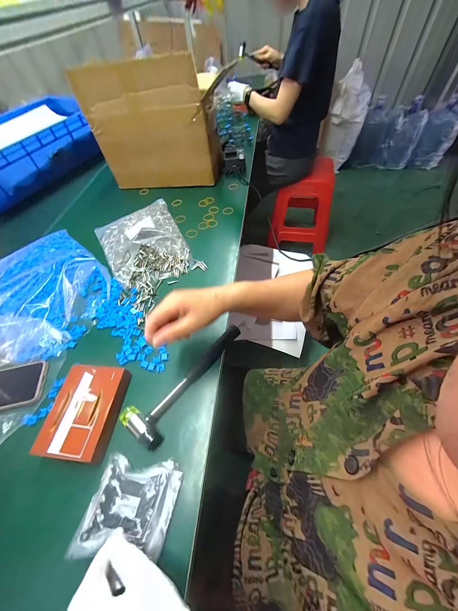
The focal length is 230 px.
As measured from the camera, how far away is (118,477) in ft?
1.077

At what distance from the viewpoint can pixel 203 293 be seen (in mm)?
356

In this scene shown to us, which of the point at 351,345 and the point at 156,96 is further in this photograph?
the point at 156,96

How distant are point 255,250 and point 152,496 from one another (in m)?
1.084

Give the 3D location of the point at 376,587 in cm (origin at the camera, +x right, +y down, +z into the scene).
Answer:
(11.6, 22.2, 18.4)

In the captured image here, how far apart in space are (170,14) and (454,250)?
2155 mm

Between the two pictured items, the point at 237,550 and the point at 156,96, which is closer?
the point at 237,550

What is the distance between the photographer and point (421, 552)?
0.160 m

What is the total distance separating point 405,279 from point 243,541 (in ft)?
1.695

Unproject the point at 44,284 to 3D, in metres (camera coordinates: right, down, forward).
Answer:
(-0.440, -0.049, 0.557)

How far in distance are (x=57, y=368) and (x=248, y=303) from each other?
1.289ft

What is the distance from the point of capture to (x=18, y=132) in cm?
113.4

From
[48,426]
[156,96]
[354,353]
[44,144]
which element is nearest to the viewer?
[354,353]

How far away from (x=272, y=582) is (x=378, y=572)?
1.003 feet

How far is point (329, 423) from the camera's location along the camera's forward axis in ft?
0.870

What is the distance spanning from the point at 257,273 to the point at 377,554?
100.9 cm

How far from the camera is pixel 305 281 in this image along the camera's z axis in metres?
0.420

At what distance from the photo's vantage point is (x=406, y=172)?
2.158 meters

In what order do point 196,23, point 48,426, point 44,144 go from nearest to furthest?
point 48,426 → point 44,144 → point 196,23

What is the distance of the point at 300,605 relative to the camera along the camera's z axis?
36.0cm

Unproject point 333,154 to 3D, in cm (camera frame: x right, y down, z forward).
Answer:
(96.8, -139.9, 215.9)

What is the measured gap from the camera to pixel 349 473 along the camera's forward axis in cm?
22.9

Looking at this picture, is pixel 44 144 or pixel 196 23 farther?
pixel 196 23
